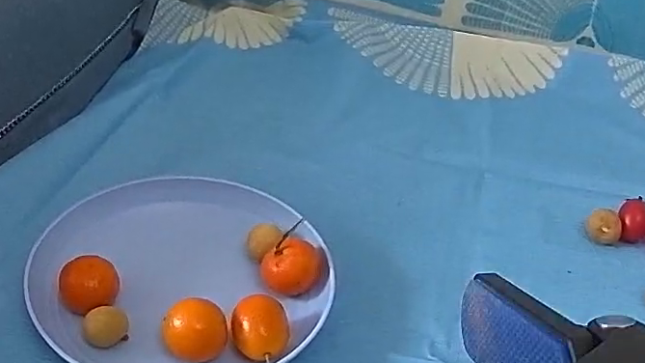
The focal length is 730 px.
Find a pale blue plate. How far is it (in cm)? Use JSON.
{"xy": [170, 236], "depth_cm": 50.7}
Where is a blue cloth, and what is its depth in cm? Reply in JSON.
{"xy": [427, 180], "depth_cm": 57.8}
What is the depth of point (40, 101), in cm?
62.8
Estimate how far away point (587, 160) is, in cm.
58.8
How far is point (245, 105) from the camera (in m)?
0.672
